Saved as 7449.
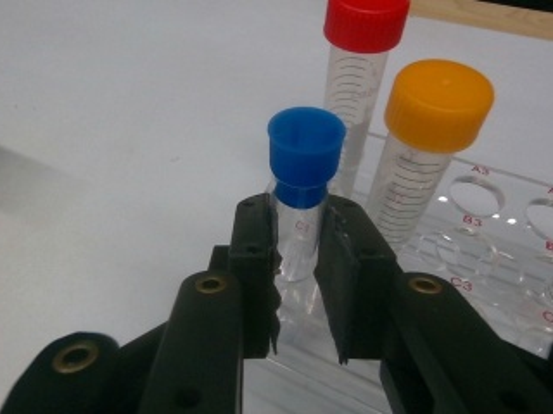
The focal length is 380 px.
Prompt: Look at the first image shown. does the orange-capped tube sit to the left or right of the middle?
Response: Right.

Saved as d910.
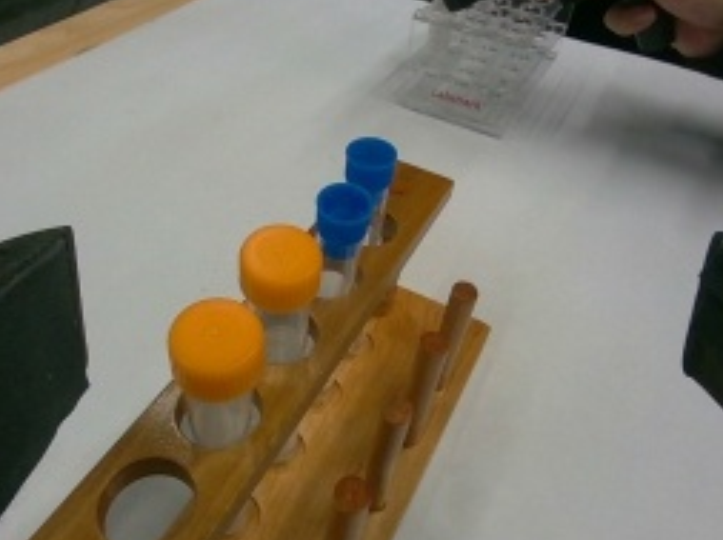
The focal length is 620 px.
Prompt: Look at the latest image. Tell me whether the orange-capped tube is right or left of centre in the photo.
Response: Left.

